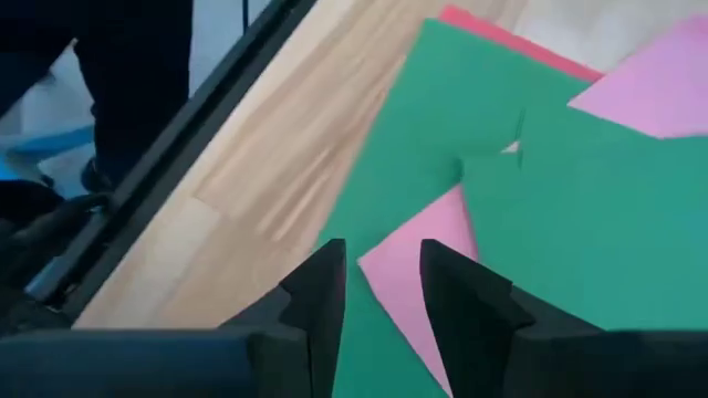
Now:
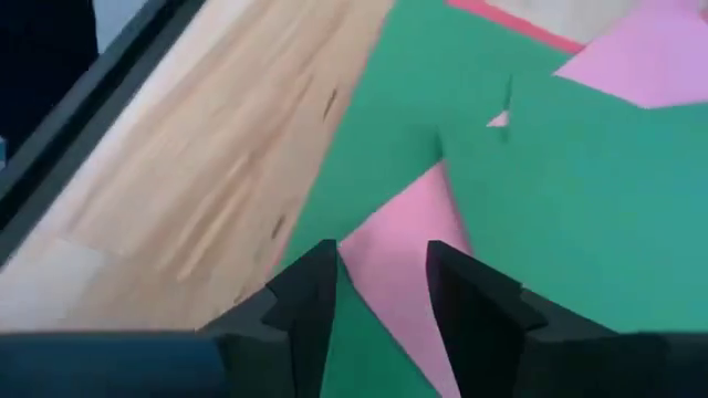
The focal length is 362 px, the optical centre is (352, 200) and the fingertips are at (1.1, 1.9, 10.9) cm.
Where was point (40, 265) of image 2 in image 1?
[179, 216]
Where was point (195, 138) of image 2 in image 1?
[287, 134]
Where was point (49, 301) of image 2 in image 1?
[183, 243]
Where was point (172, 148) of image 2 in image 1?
[270, 141]
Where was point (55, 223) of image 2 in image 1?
[189, 187]
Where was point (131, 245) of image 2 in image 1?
[239, 210]
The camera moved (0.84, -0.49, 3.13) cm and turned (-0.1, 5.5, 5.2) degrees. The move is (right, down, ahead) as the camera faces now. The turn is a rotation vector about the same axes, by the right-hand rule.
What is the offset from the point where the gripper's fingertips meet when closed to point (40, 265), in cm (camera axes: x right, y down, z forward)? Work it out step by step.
Same point in image 1: (179, 216)
Lens distortion: small
Corrected for the turn = (179, 216) rotated by (0.1, -5.5, -5.2) degrees = (136, 234)
Shift in x = 136 - 40 = 96 px
Pixels from centre = 136 - 352 = -216 px
Depth = (focal length * move right - pixels from centre * move ahead) / shift = (362 * 0.84 - (-216) * 3.13) / 96 = (304.08 - (-676.08)) / 96 = 980.16 / 96 = 10.2 cm
Right of the camera = (x - centre x) * depth / focal length = (40 - 352) * 10.2 / 362 = -8.8 cm
Down from the camera = (y - centre y) * depth / focal length = (265 - 200) * 10.2 / 362 = 1.8 cm
Offset = (right, down, depth) - fingertips = (-8.8, 1.8, 10.2) - (1.1, 1.9, 10.9) = (-9.9, -0.1, -0.7) cm
Between the fingers? no
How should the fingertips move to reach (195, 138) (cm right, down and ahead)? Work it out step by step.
Same point in image 1: (287, 134)
Lens distortion: small
Corrected for the turn = (287, 134) rotated by (0.1, -5.5, -5.2) degrees = (244, 140)
Shift in x = 244 - 195 = 49 px
Pixels from centre = 244 - 352 = -108 px
Depth = (focal length * move right - pixels from centre * move ahead) / shift = (362 * 0.84 - (-108) * 3.13) / 49 = (304.08 - (-338.04)) / 49 = 642.12 / 49 = 13.1 cm
Right of the camera = (x - centre x) * depth / focal length = (195 - 352) * 13.1 / 362 = -5.7 cm
Down from the camera = (y - centre y) * depth / focal length = (138 - 200) * 13.1 / 362 = -2.2 cm
Offset = (right, down, depth) - fingertips = (-5.7, -2.2, 13.1) - (1.1, 1.9, 10.9) = (-6.8, -4.1, 2.2) cm
Between the fingers? no
